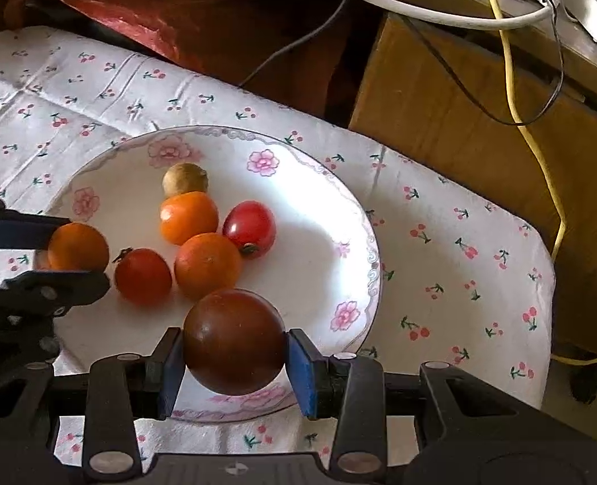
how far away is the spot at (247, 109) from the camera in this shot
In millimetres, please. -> 305 millimeters
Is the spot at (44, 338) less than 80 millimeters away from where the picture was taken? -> no
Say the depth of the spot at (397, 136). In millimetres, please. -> 307 millimeters
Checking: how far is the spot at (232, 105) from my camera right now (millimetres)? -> 305 millimeters
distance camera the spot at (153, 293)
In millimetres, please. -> 198 millimeters
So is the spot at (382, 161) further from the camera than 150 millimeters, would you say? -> yes
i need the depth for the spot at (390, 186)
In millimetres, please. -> 291 millimeters
